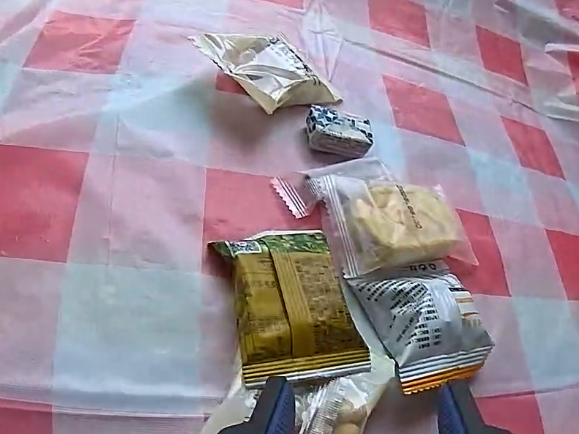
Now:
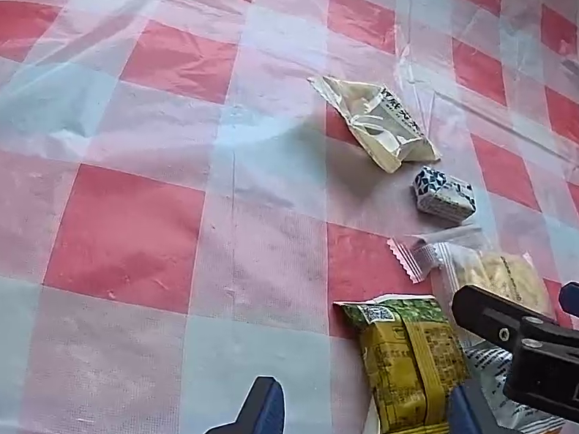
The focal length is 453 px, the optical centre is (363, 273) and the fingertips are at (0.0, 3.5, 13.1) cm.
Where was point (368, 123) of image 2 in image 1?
[251, 70]
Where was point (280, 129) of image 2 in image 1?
[167, 88]
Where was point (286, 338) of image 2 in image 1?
[158, 278]
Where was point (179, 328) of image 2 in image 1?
[59, 276]
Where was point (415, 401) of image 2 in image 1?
[278, 331]
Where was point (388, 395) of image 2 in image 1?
[247, 325]
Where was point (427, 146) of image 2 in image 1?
[320, 87]
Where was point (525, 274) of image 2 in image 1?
[430, 202]
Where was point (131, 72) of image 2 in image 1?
[34, 59]
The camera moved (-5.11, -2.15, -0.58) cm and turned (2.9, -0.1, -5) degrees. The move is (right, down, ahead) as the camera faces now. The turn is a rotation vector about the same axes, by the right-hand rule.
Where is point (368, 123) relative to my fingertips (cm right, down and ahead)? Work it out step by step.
Same point in image 1: (251, 70)
Lens distortion: too large to triangulate
Depth ≈ 22.2 cm
Right of the camera ≈ 0.3 cm
Down from the camera ≈ -7.6 cm
From the fingertips = (right, down, depth) - fingertips = (0.3, -7.6, 22.2) - (0.0, 3.5, 13.1) = (0.3, -11.1, 9.1) cm
Between the fingers? no
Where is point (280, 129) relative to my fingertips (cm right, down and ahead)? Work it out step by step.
Same point in image 1: (167, 88)
Lens distortion: too large to triangulate
Depth ≈ 21.6 cm
Right of the camera ≈ -4.1 cm
Down from the camera ≈ -7.2 cm
From the fingertips = (right, down, depth) - fingertips = (-4.1, -7.2, 21.6) - (0.0, 3.5, 13.1) = (-4.1, -10.7, 8.5) cm
Between the fingers? no
